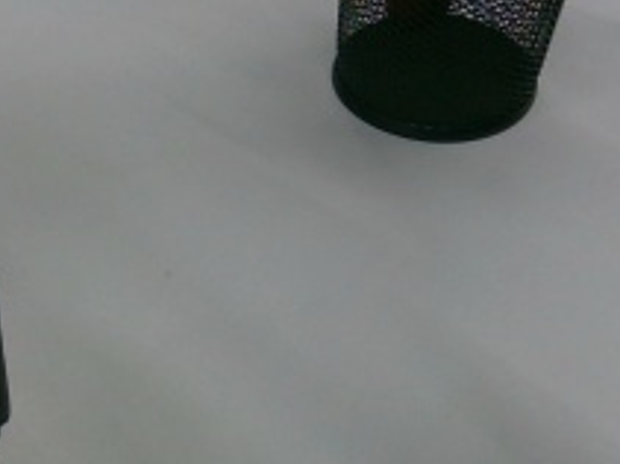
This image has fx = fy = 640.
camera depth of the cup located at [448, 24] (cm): 21.8
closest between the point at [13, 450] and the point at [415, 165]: point at [13, 450]
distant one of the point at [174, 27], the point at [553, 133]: point at [174, 27]
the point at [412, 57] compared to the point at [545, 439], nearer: point at [545, 439]
